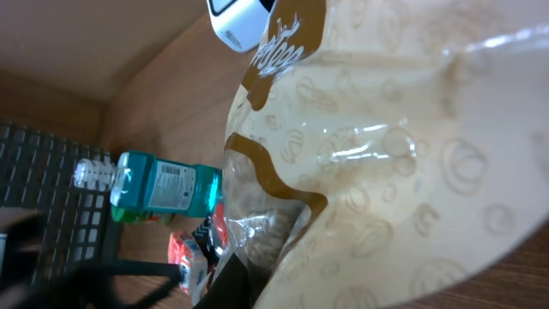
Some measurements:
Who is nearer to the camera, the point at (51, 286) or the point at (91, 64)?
point at (51, 286)
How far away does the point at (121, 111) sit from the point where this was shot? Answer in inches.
32
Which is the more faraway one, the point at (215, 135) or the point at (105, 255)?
point at (105, 255)
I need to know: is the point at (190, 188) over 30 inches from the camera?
No
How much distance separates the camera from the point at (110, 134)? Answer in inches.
34
